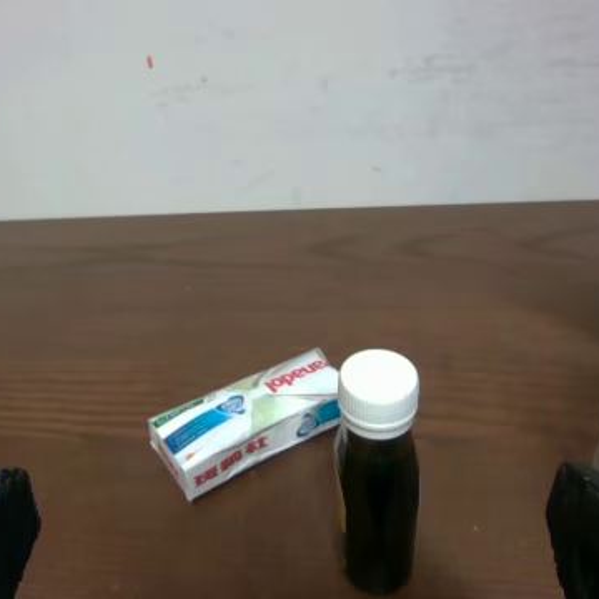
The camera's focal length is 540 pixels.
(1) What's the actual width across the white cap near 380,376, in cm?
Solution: That'd be about 2.8 cm.
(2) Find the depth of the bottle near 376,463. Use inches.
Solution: Estimated at 7.9 in.
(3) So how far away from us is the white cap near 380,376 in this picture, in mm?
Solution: That's 197 mm.
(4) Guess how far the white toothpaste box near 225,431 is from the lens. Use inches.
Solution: About 11.4 in.
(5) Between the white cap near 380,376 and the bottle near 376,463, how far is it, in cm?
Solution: My estimate is 3.3 cm.
